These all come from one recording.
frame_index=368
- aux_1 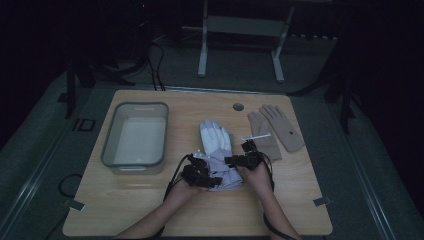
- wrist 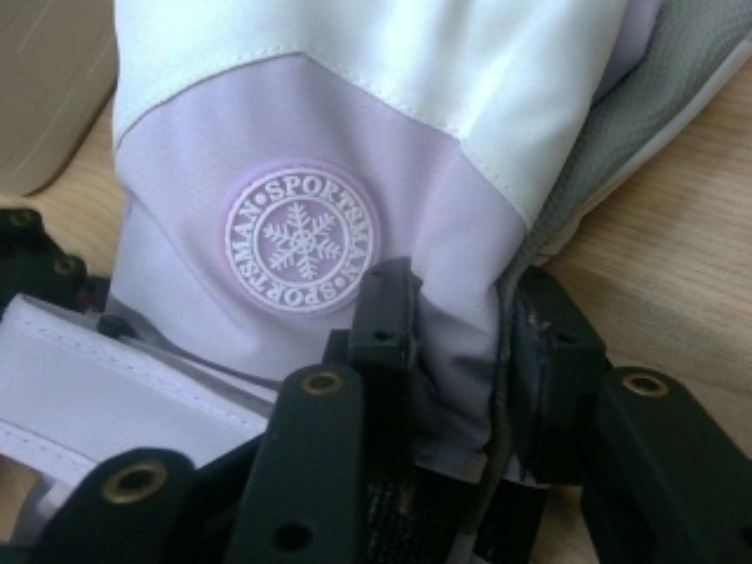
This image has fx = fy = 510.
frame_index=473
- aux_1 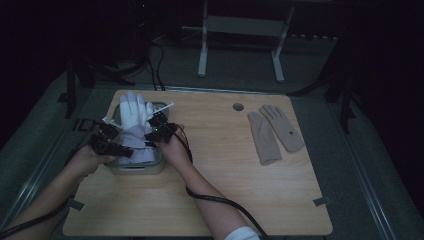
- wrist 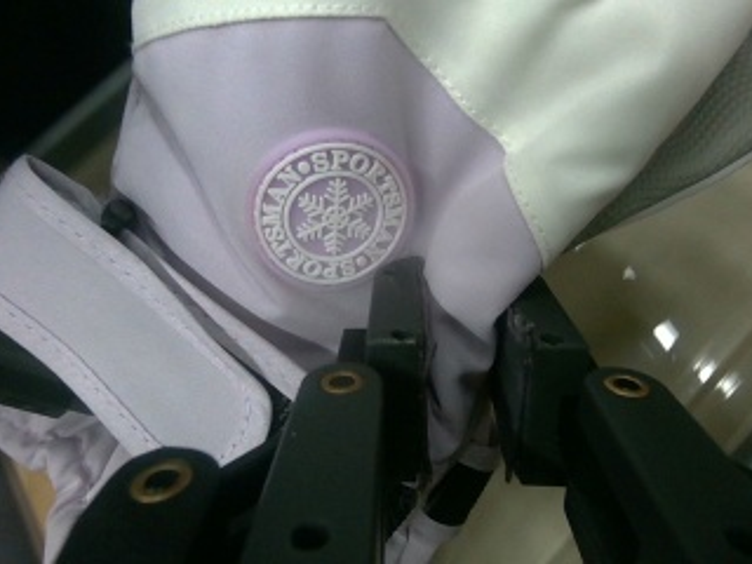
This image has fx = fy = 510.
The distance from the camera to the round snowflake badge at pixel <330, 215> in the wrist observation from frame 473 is 0.09 m.
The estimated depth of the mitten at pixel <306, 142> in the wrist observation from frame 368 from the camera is 0.08 m.
